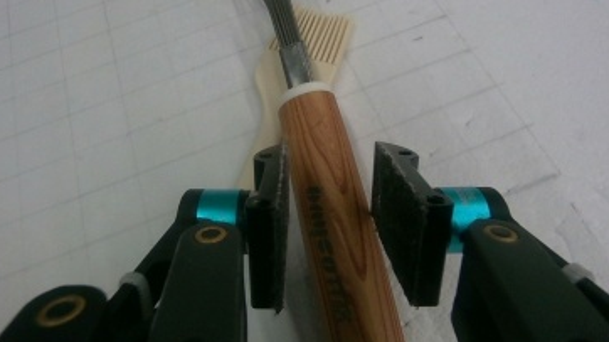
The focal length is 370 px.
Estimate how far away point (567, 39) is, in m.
0.146
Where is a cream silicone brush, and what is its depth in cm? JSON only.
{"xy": [325, 29], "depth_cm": 15.4}
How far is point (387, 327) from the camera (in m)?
0.085
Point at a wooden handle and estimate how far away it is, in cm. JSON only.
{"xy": [342, 246], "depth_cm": 9.1}
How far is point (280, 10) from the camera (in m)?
0.158
